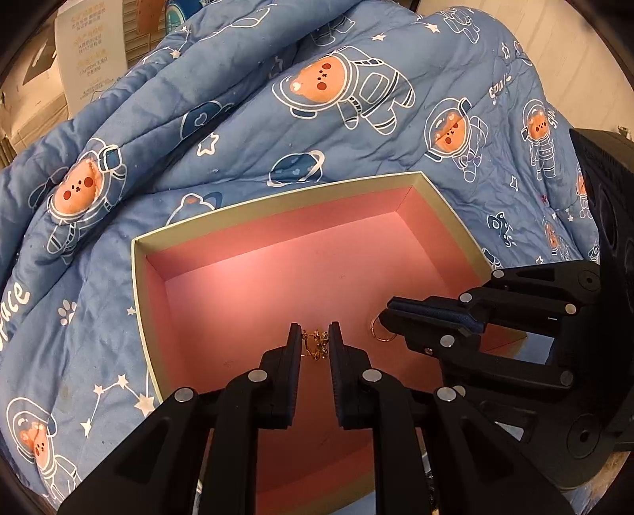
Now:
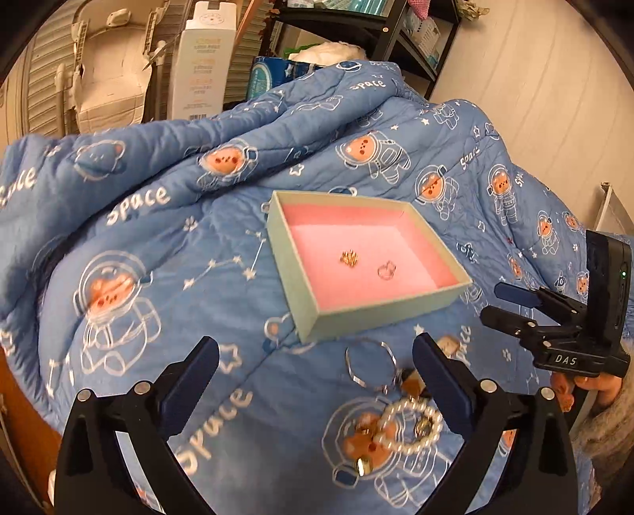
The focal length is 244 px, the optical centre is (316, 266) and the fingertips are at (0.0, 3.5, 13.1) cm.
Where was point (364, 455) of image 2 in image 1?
out of view
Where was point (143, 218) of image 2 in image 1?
[18, 335]
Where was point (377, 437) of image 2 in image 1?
out of view
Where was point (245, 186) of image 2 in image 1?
[132, 203]
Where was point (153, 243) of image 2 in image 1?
[36, 371]
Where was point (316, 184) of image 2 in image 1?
[249, 158]
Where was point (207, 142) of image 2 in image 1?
[56, 166]
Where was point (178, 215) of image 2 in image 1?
[48, 307]
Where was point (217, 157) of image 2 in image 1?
[66, 188]
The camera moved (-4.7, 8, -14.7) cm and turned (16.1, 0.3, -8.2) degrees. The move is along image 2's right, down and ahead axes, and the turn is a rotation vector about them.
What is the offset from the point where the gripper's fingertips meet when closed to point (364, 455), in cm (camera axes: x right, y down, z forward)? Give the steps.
Match in image 1: out of view, so can't triangulate
Estimated depth ≈ 13.6 cm
Right of the camera ≈ 3.5 cm
Down from the camera ≈ 13.8 cm
Offset = (right, down, depth) - fingertips = (3.5, 13.8, 13.6) - (0.0, 3.5, 13.1) = (3.5, 10.3, 0.5) cm
Would closing now pinch that exact spot? no
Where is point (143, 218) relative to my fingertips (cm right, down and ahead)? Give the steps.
Match in image 1: (18, 335)
Lens distortion: too large to triangulate
Estimated depth ≈ 19.1 cm
Right of the camera ≈ -17.0 cm
Down from the camera ≈ -4.7 cm
Offset = (right, down, depth) - fingertips = (-17.0, -4.7, 19.1) - (0.0, 3.5, 13.1) = (-17.0, -8.2, 6.0) cm
Would closing now pinch that exact spot? no
